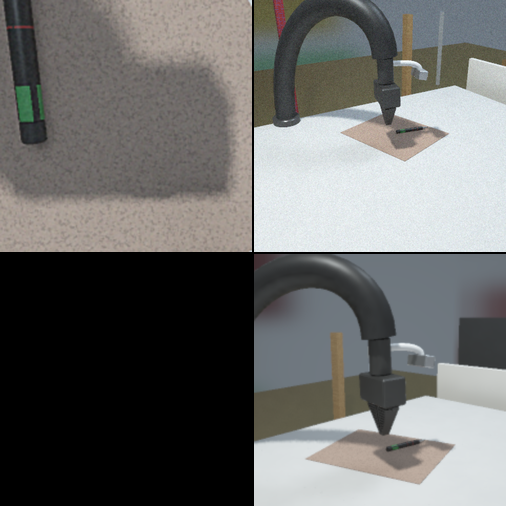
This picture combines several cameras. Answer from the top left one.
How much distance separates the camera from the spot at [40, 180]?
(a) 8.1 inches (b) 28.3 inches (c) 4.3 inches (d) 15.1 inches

(a)

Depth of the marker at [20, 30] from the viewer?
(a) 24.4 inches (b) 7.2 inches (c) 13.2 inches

(b)

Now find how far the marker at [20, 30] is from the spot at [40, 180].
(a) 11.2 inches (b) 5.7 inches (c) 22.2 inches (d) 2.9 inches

(d)

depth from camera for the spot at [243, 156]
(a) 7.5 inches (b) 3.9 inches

(a)

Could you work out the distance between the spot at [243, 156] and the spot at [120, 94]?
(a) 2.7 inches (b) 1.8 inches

(a)

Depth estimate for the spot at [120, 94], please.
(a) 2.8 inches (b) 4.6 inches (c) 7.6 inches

(c)

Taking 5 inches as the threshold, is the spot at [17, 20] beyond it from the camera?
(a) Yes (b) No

(a)

